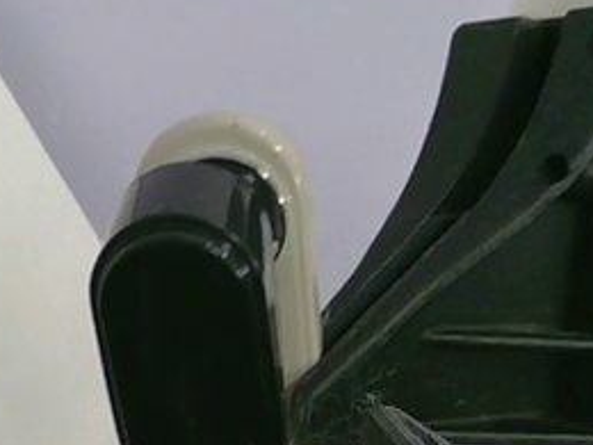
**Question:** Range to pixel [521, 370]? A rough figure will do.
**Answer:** 8 inches.

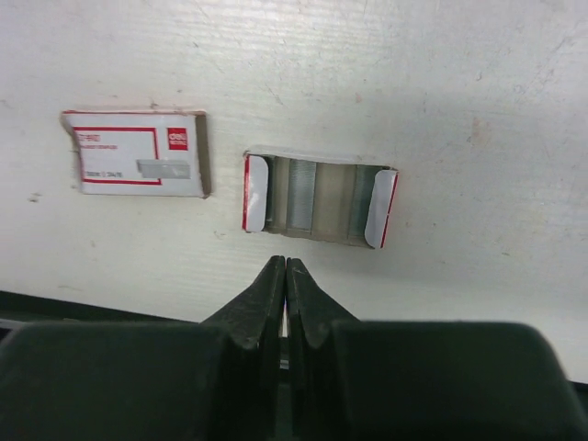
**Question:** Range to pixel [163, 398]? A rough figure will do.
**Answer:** 1 inch.

